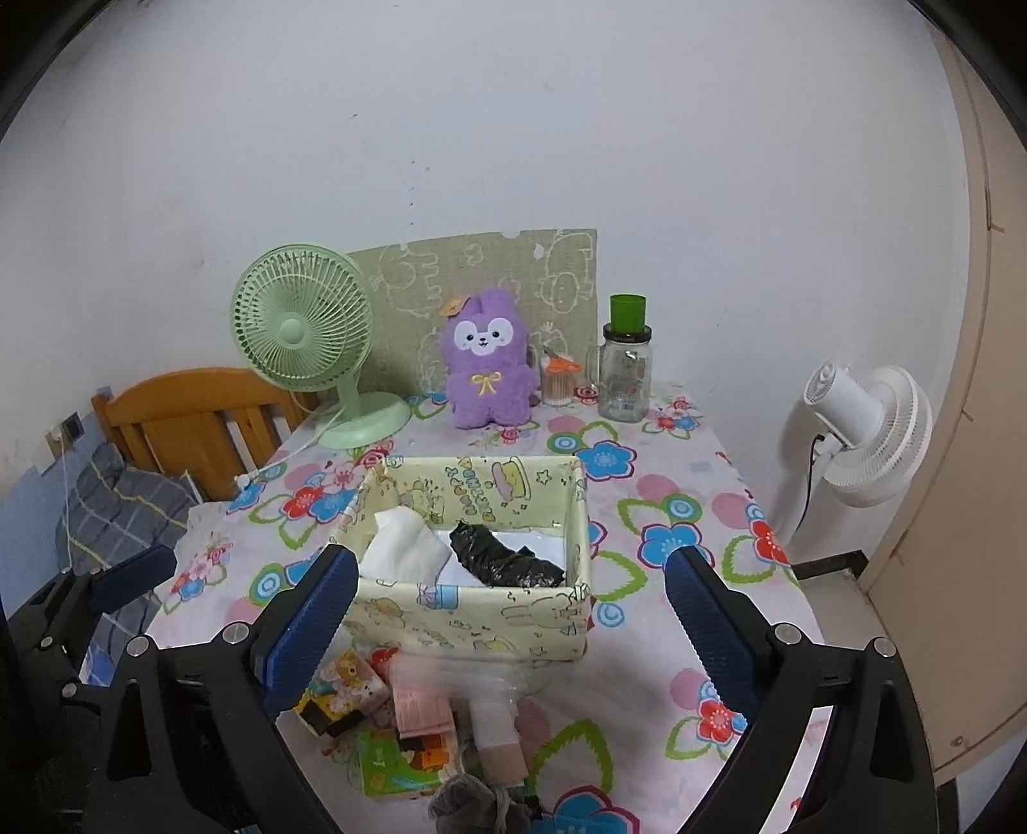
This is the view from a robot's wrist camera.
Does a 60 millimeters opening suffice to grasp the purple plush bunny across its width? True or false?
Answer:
false
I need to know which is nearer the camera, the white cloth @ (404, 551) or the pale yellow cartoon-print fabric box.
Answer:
the white cloth
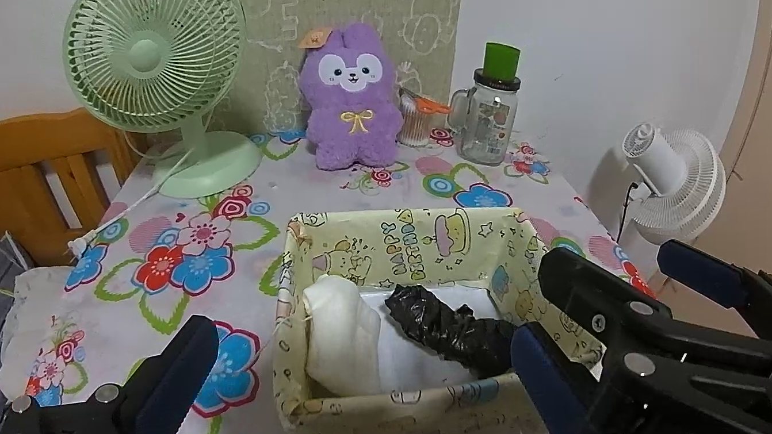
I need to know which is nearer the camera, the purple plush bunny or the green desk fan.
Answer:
the green desk fan
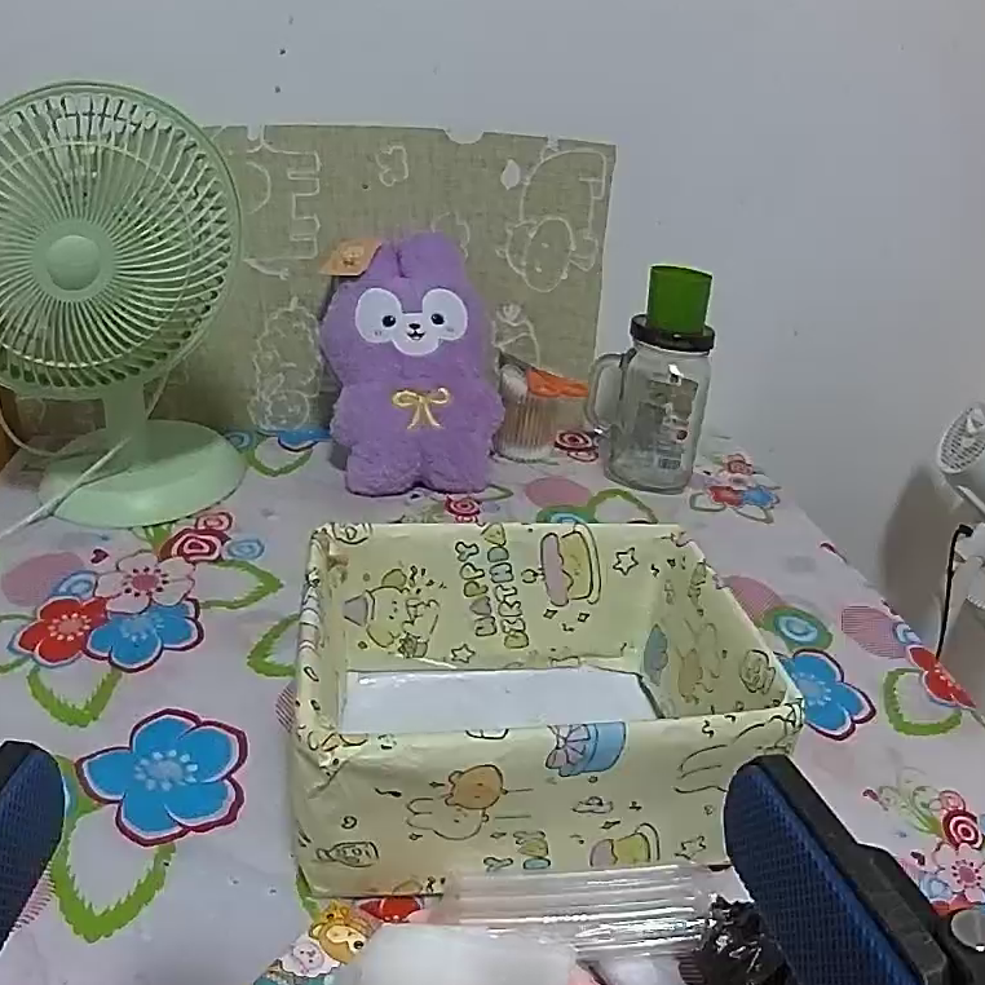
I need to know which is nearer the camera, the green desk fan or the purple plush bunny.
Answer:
the green desk fan
